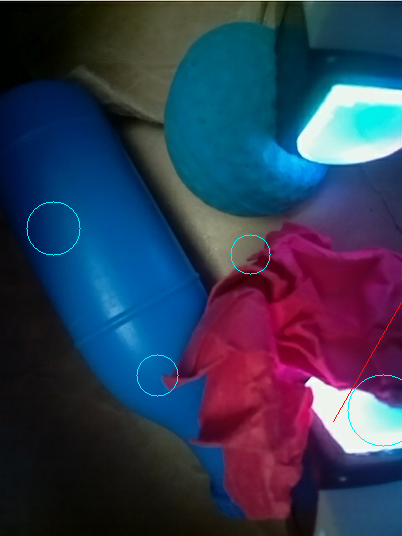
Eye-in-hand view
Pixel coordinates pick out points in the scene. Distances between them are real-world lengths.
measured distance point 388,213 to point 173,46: 71 millimeters.
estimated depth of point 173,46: 68 millimeters.
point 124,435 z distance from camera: 84 millimeters.
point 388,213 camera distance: 68 millimeters.
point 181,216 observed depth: 76 millimeters.
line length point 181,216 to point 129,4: 62 millimeters.
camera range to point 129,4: 69 millimeters.
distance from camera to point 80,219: 55 millimeters.
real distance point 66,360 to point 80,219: 50 millimeters.
